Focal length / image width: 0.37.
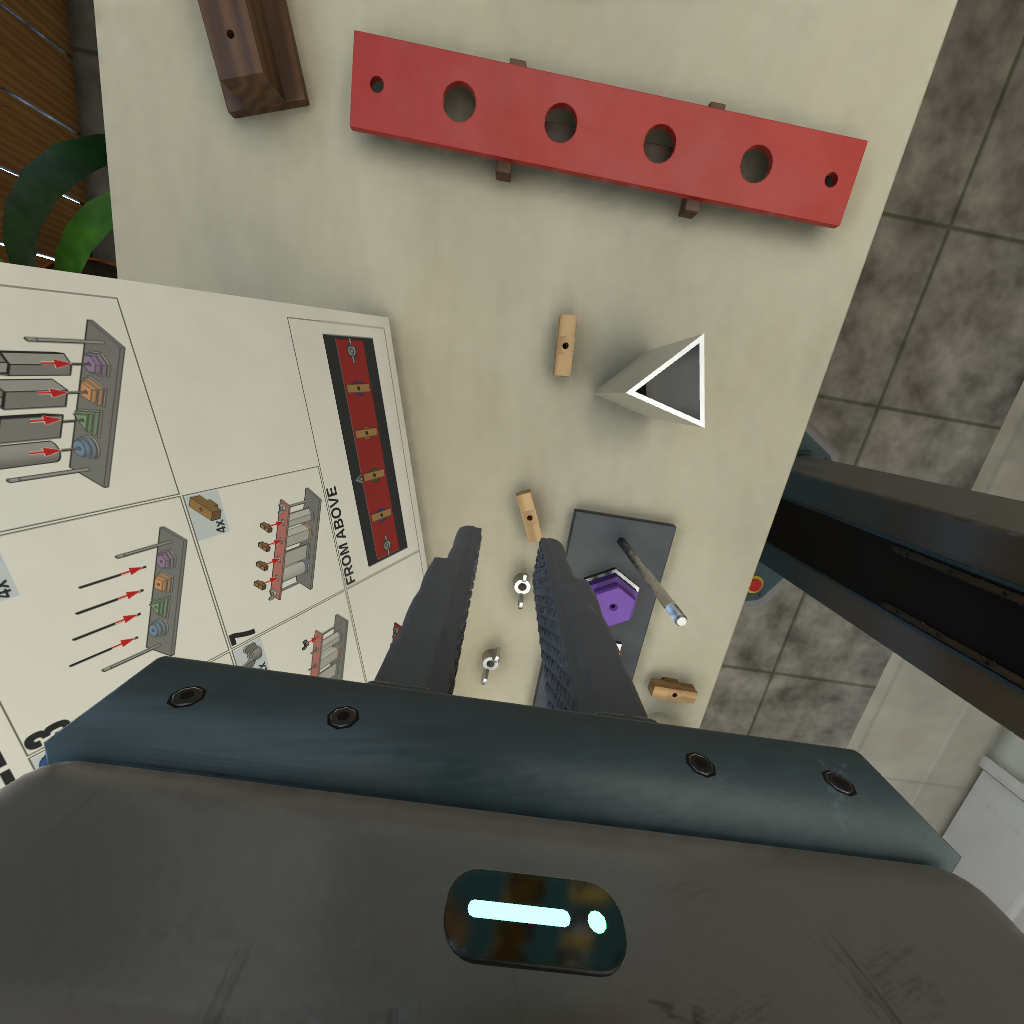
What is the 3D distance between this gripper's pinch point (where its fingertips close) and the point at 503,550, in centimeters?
21.0

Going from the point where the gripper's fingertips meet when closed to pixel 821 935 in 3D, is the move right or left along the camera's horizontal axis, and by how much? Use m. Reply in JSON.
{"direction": "right", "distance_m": 0.037}

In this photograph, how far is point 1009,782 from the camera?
56.87 inches

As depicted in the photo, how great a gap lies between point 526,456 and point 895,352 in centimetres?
134.0

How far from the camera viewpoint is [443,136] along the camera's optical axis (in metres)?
0.30

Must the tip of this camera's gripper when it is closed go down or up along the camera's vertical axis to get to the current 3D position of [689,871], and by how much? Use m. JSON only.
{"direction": "down", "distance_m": 0.023}

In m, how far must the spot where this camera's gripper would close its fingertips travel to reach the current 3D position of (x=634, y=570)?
0.24

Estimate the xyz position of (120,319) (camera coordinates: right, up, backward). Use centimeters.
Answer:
(-19.4, 9.6, -20.5)

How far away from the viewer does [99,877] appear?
0.134 ft

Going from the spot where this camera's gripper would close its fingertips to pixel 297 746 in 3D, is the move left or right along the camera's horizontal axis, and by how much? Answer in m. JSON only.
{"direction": "left", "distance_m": 0.028}

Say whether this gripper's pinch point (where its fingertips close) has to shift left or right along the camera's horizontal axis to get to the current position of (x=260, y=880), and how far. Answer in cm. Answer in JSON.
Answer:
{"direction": "left", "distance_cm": 2.4}

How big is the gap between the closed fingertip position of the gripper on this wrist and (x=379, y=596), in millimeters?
200

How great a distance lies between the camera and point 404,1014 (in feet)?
0.12

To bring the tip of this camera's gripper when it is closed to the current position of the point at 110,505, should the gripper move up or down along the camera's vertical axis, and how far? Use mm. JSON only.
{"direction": "up", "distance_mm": 25}

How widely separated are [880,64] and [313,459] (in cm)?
51.6

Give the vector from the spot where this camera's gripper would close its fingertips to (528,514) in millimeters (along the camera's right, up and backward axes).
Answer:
(18, 19, -179)

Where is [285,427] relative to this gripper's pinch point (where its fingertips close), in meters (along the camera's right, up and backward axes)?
(-0.152, 0.079, -0.074)

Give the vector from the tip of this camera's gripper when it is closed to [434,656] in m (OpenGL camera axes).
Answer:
(-0.017, -0.014, 0.107)

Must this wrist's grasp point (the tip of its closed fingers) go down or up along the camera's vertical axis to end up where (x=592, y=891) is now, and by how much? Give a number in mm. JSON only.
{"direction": "down", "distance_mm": 21}

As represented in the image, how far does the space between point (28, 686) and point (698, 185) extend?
1.649ft
